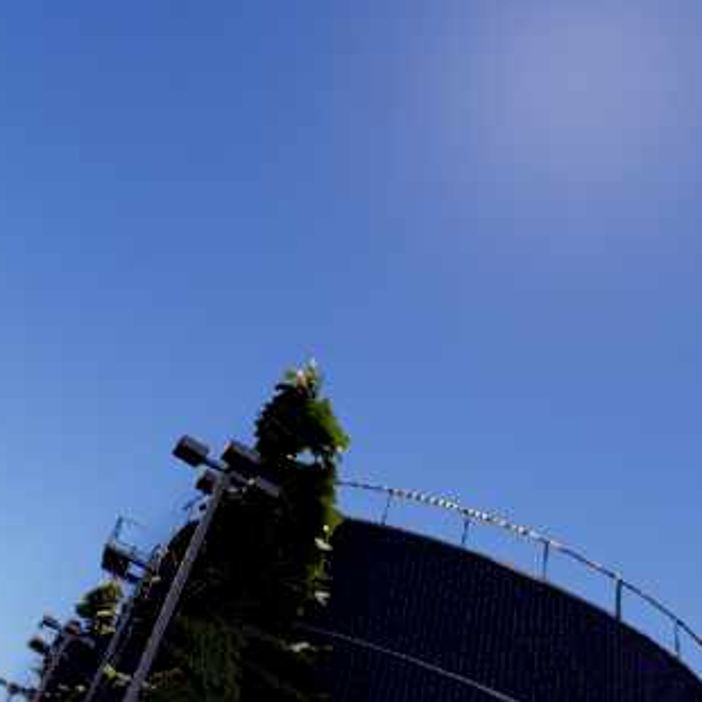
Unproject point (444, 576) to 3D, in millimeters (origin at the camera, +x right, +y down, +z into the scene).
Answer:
(2050, 5457, 20278)

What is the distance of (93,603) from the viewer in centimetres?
4941

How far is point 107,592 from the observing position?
5079cm

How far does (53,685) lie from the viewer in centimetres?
3888

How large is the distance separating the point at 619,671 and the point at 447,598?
170 inches

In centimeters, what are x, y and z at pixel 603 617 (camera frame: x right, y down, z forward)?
(594, 636, 2098)

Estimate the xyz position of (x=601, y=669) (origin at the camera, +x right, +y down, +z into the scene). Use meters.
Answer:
(5.59, 7.29, 20.18)

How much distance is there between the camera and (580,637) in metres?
20.4

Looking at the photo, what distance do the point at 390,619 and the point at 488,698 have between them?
101 inches

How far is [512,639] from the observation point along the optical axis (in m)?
19.7

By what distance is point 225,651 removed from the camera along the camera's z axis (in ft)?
50.8

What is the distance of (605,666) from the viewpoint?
2029 cm

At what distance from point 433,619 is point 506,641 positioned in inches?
67.2

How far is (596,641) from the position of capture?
20.5m

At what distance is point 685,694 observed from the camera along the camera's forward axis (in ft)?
70.7
